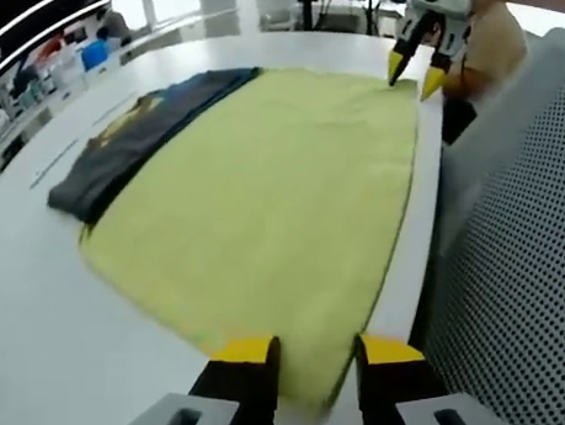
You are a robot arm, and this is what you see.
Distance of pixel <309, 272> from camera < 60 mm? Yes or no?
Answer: No
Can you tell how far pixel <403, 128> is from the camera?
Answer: Approximately 229 mm
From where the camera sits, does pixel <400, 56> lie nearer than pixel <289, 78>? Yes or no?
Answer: Yes
